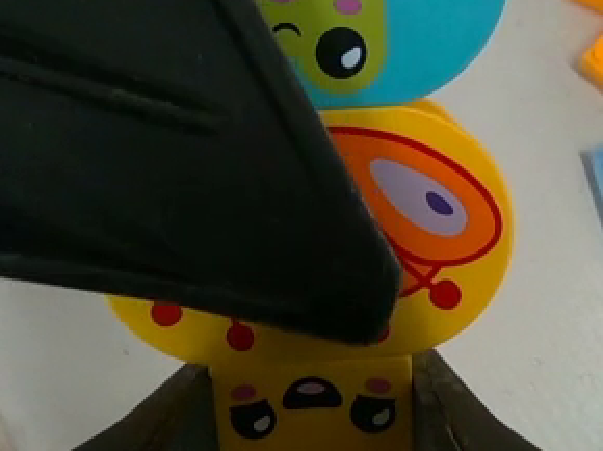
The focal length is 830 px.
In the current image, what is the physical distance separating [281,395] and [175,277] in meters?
0.03

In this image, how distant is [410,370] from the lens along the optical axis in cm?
12.8

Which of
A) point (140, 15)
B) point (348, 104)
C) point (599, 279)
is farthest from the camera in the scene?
point (599, 279)

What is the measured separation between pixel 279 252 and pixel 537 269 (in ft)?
0.45

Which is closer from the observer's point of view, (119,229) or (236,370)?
(119,229)

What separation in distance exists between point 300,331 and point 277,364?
0.068 ft

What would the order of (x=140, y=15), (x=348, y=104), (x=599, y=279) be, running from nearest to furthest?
1. (x=140, y=15)
2. (x=348, y=104)
3. (x=599, y=279)

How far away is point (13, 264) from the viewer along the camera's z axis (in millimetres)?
97

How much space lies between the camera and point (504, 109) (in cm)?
23.4

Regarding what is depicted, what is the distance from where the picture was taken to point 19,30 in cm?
9.6

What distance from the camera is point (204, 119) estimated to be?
99mm

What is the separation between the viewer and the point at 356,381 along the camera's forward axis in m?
0.13

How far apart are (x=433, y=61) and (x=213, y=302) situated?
0.05m

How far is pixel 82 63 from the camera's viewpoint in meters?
0.10

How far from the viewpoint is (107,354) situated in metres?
0.25

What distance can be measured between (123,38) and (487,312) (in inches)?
6.08

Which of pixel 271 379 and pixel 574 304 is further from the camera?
pixel 574 304

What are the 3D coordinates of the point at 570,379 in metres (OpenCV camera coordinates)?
(0.073, 0.042, 0.217)

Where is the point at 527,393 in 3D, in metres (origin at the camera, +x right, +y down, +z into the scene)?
(0.061, 0.046, 0.219)

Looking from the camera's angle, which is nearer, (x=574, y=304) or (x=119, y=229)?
(x=119, y=229)

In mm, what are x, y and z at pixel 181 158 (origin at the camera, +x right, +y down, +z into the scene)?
(-14, -8, 101)

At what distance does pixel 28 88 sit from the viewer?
97 mm

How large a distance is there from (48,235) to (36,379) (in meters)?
0.17
